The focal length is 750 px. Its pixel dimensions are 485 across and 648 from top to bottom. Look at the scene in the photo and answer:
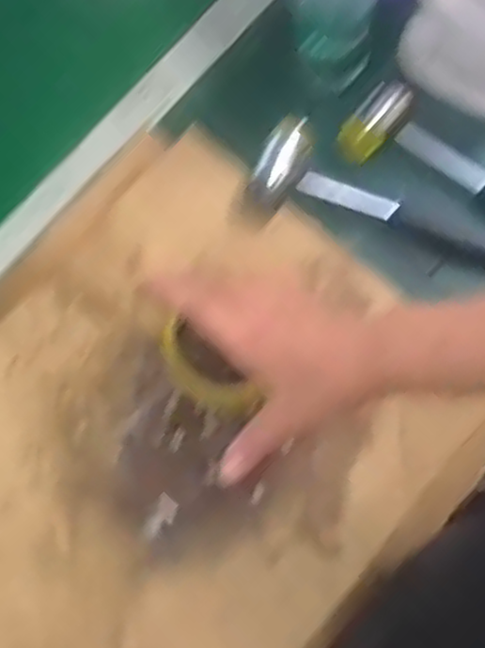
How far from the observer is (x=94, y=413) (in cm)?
58.2

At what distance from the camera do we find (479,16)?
58.6 cm

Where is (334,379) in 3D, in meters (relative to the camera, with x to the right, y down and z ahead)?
(0.055, 0.033, 0.453)

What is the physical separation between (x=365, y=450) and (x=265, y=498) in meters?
0.08

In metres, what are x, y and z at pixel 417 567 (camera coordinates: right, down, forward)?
(0.093, 0.129, 0.399)

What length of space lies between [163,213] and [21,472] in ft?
0.78

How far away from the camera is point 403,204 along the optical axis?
2.004 ft

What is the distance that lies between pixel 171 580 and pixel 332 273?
0.27 m

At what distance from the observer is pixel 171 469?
22.47 inches

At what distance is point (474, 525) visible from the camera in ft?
1.29

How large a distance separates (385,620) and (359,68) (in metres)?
0.41

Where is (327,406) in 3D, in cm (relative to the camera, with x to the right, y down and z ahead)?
(5.1, 5.0, 45.1)

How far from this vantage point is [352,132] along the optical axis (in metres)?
0.62

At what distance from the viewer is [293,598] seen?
54.4 centimetres

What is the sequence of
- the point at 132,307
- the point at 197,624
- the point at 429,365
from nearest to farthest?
the point at 429,365
the point at 197,624
the point at 132,307

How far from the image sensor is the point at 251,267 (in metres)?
0.61

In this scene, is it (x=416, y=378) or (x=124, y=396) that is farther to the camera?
(x=124, y=396)

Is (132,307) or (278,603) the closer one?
(278,603)

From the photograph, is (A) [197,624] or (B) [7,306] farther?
(B) [7,306]

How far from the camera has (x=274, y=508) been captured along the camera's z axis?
0.56 m

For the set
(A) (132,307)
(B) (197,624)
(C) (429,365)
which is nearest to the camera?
(C) (429,365)

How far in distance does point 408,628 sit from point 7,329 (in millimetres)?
383

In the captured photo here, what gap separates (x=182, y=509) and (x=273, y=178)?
10.56 inches
